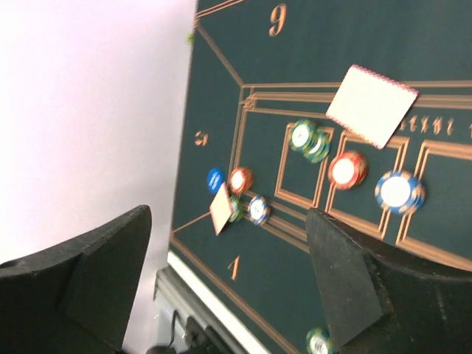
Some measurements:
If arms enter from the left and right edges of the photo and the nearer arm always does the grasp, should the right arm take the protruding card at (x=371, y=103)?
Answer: yes
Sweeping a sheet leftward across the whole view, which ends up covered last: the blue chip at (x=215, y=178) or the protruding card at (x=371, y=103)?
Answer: the blue chip
